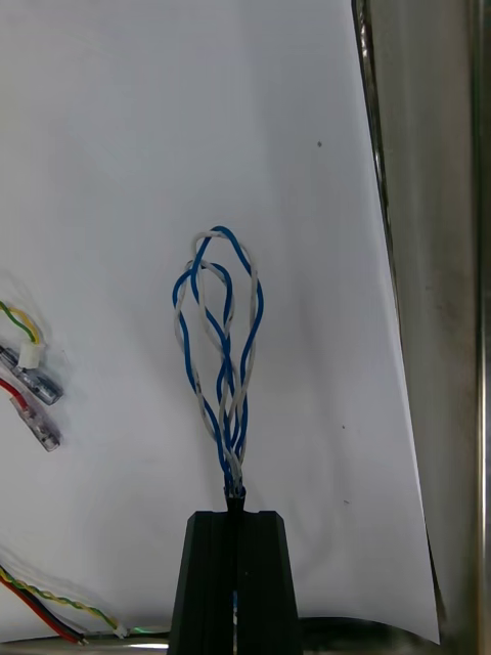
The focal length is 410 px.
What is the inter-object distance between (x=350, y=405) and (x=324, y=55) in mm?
92

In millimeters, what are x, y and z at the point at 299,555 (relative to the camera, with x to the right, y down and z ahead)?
(23, 85, 149)

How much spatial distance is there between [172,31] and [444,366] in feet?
0.34

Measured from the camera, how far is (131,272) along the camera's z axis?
114mm

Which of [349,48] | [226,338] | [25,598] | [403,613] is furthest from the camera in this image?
[25,598]

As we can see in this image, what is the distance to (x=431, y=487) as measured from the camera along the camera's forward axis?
0.13m

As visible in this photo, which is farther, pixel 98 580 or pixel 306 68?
pixel 98 580

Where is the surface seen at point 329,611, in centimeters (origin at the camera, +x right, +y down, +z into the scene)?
(3.7, 11.4, 16.0)

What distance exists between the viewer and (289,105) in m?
0.09

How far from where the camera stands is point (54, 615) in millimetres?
181

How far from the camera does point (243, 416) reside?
0.13 meters

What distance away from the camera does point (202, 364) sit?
123 millimetres

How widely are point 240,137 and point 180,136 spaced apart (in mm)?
15

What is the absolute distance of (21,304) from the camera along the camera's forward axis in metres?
0.12

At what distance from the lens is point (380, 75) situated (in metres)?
0.09

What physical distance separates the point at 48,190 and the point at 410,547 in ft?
0.54

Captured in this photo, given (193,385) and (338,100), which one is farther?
(193,385)

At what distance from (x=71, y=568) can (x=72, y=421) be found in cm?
7.7

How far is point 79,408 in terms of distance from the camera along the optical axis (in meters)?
0.13

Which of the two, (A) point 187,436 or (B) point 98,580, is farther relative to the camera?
(B) point 98,580

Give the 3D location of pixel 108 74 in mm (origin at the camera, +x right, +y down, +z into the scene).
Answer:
(-30, -60, 95)

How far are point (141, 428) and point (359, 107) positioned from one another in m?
0.11

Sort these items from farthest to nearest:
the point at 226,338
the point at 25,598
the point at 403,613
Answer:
the point at 25,598 → the point at 403,613 → the point at 226,338
